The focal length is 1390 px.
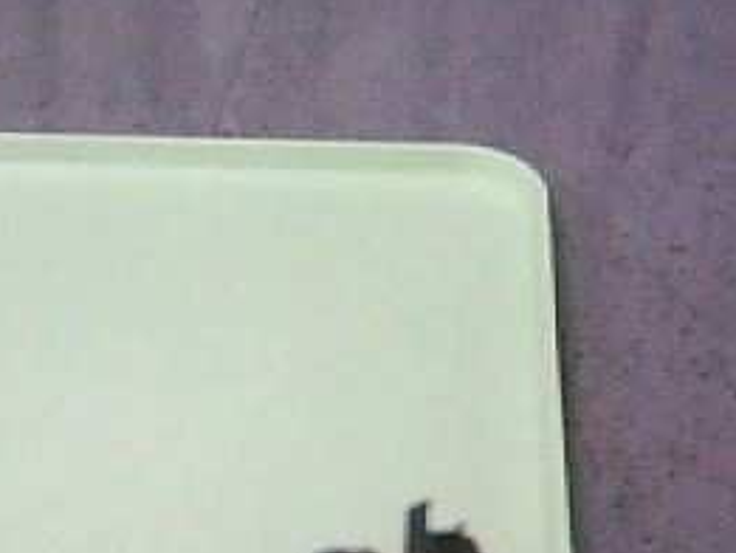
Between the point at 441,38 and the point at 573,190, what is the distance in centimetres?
14.2

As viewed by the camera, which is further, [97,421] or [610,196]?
[610,196]

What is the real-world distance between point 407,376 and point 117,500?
0.312ft

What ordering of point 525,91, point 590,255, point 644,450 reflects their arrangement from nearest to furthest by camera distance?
point 644,450 < point 590,255 < point 525,91

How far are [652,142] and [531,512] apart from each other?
21.7cm

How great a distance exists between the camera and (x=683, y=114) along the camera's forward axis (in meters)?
0.561

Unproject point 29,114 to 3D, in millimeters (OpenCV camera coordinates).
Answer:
(-138, -66, 567)

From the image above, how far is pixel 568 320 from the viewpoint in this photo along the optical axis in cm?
44.8

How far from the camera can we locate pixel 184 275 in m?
0.462

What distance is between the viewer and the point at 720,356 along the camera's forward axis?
431 millimetres

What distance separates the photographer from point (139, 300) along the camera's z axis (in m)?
0.450

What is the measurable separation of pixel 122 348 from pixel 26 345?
3.0cm

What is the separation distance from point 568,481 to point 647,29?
0.305 meters

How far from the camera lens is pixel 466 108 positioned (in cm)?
56.8

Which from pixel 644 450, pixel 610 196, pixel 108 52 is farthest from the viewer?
pixel 108 52

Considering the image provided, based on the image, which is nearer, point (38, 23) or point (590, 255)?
point (590, 255)

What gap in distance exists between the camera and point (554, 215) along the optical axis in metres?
0.499

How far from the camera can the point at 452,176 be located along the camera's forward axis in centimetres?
51.2

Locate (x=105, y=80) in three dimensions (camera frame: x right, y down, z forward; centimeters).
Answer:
(-11.2, -8.4, 59.4)

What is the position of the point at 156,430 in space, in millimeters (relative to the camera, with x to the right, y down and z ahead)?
(-61, 44, 400)

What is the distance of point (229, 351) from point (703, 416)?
5.67 inches

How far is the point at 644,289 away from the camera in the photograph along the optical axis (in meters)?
0.461

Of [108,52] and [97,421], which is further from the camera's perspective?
[108,52]
